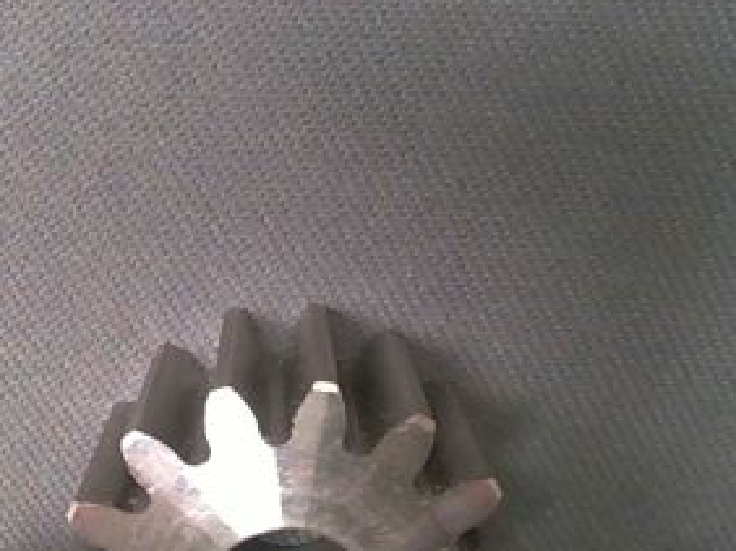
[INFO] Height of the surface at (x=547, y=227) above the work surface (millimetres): 0
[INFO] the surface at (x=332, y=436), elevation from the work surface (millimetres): 25
